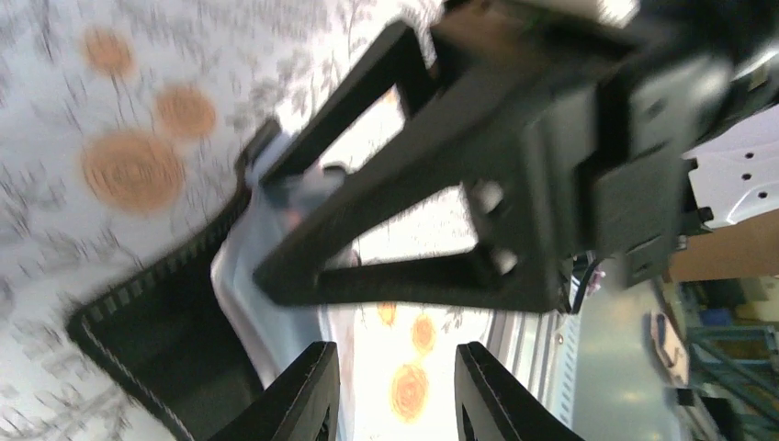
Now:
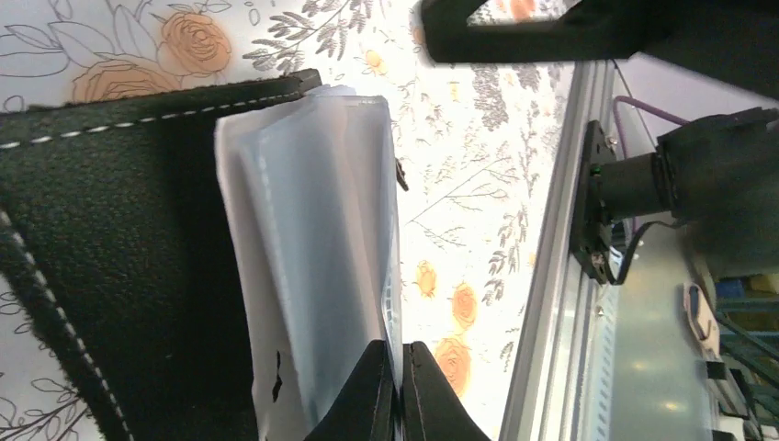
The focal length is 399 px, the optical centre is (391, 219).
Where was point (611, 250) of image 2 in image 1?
[572, 280]
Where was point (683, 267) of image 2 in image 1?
[652, 297]
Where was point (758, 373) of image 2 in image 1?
[747, 403]
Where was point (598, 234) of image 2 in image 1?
[558, 268]
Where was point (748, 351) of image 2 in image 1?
[735, 380]
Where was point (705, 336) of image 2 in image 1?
[672, 363]
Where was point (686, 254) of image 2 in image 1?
[654, 284]
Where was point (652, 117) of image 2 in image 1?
hidden
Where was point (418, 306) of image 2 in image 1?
[379, 334]
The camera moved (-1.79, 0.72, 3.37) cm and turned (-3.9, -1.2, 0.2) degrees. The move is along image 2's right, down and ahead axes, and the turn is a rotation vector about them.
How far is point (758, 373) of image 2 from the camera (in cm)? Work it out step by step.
In image 1: (747, 403)
Lens distortion: small
With the camera's turn undone = (747, 403) rotated by (3.9, 1.2, -0.2) degrees = (752, 373)
Disparity in x = 752 - 758 = -6 px, too small to triangulate
Depth: about 295.7 cm
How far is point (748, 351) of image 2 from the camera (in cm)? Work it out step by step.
In image 1: (735, 380)
Lens distortion: small
With the camera's turn undone = (735, 380) rotated by (3.9, 1.2, -0.2) degrees = (742, 351)
Disparity in x = 742 - 748 = -6 px, too small to triangulate
Depth: about 294.7 cm
